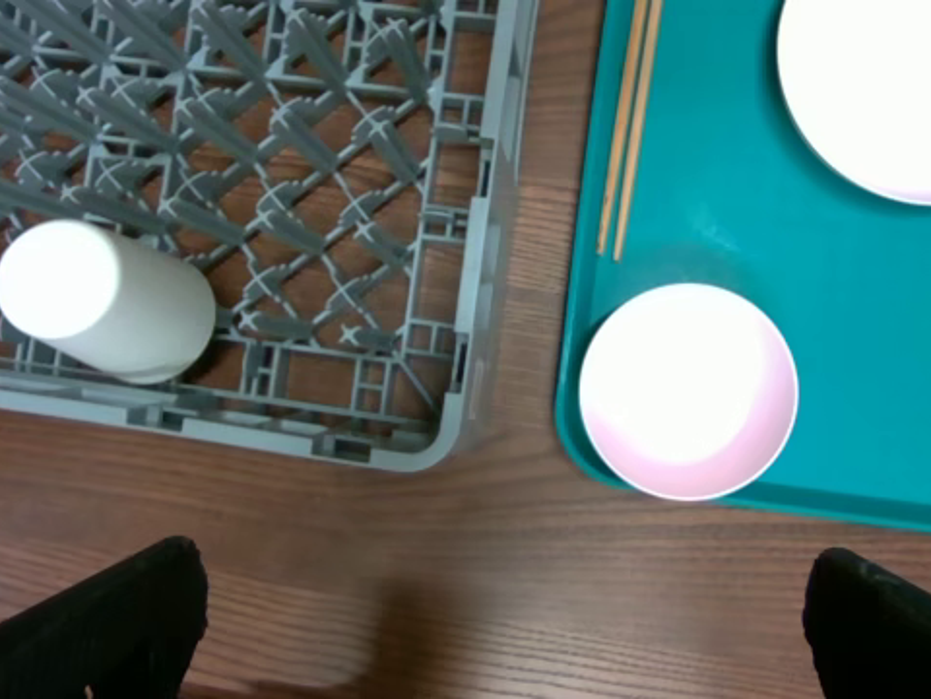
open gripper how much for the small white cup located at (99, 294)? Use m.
Around 0.064 meters across.
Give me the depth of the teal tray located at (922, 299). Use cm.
Somewhere near 38.8 centimeters.
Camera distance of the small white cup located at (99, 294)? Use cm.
About 28.2 centimeters.
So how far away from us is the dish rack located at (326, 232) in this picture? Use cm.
Maybe 40.3 centimeters.
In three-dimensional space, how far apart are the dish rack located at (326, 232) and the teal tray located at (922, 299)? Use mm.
Estimated: 376 millimeters.
